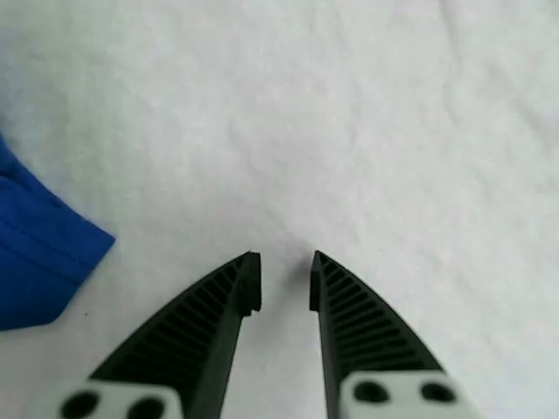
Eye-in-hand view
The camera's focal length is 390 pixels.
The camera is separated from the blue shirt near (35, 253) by 5.0 inches.
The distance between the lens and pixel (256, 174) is 5.5 inches.
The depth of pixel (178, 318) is 3.9 inches.
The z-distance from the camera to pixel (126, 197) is 5.7 inches.
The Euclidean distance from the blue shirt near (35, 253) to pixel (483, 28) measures 6.4 inches.
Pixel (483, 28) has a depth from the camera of 5.0 inches.
